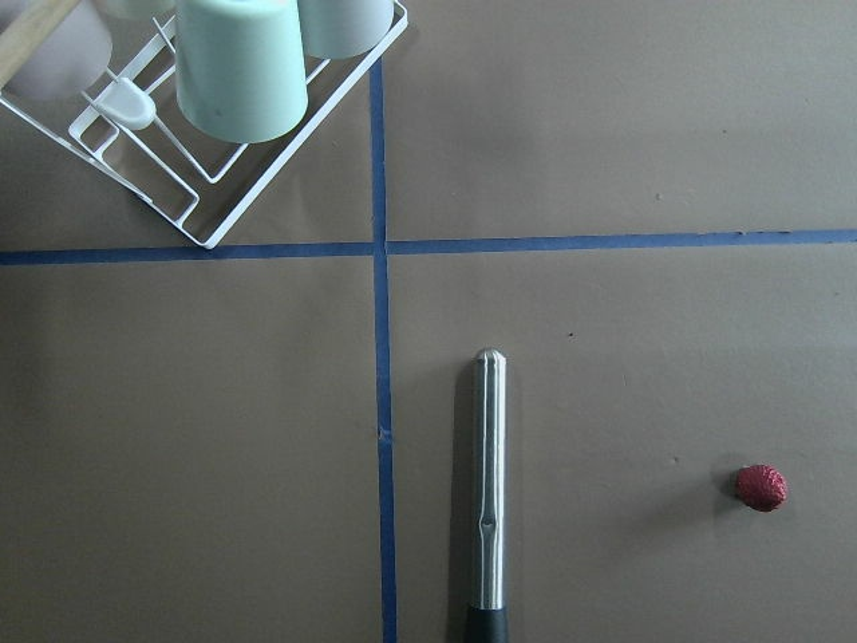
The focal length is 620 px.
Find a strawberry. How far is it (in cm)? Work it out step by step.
Location: (761, 488)
Endpoints: (761, 465), (761, 512)
Apparent size = 512 - 465 = 47 px
Actual size: about 3.1 cm
Depth = focal length * actual size / apparent size = 620 * 3.1 / 47 = 40.9 cm
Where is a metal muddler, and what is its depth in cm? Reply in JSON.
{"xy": [488, 496], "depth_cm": 41.9}
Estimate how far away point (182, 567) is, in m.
0.43
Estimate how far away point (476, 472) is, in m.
0.43
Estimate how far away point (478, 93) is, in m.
0.46
